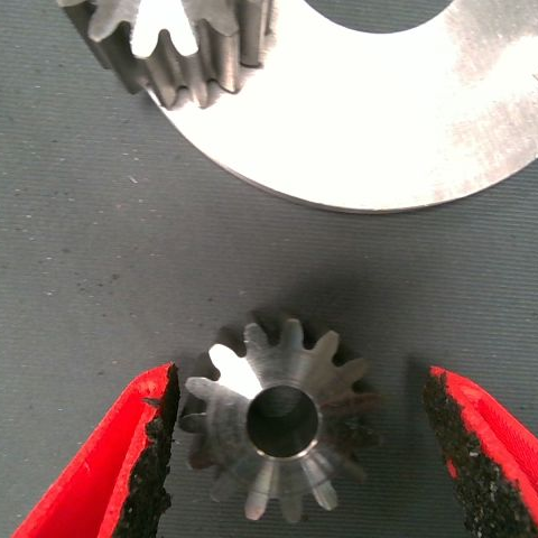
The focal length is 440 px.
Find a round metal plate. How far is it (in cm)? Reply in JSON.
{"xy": [401, 135], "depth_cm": 10.9}
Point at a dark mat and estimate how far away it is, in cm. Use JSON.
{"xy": [10, 224], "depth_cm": 11.2}
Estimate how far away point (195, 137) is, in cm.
10.8
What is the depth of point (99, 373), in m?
0.114
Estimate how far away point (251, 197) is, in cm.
11.5
